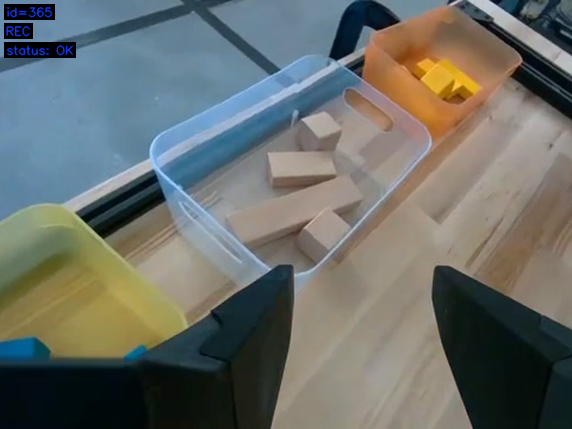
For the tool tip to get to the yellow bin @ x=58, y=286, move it 20 cm left, 8 cm down and 13 cm forward.
